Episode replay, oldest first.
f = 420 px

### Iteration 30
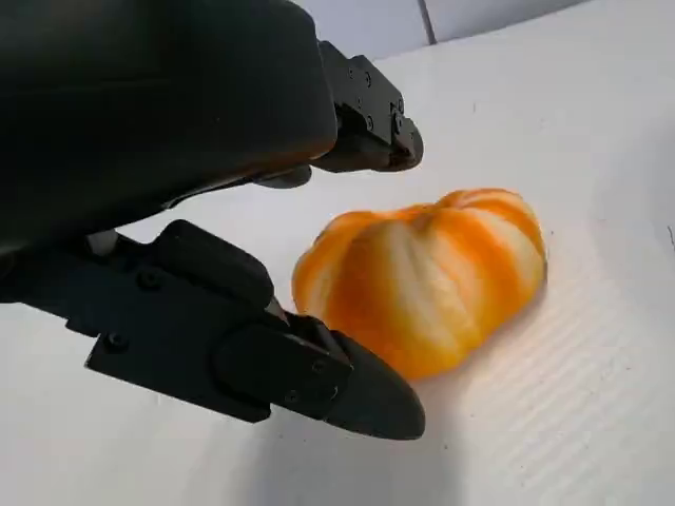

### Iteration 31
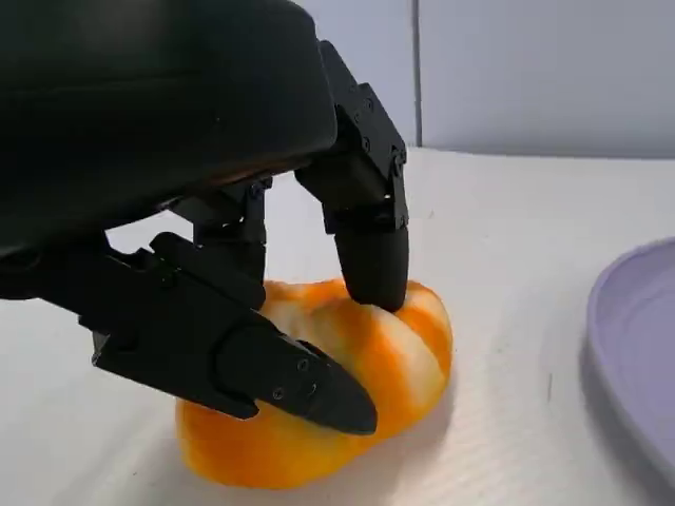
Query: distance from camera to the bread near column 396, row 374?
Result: 5.7 inches
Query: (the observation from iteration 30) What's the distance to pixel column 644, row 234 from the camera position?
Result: 7.0 inches
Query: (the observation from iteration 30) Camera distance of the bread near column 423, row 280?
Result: 5.7 inches
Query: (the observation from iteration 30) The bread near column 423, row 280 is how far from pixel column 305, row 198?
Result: 7.8 inches
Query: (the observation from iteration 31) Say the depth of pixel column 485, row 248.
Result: 11.6 inches
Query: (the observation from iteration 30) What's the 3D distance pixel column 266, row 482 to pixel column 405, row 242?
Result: 4.3 inches
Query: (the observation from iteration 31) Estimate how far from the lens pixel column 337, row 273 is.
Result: 11.3 inches
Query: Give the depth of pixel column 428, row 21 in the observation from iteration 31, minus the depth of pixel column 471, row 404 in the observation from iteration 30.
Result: 10.3 inches
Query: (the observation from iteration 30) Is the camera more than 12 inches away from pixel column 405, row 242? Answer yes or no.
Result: no
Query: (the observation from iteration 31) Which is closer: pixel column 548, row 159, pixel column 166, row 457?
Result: pixel column 166, row 457
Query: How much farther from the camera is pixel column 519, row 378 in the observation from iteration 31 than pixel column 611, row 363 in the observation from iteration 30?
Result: 1.8 inches
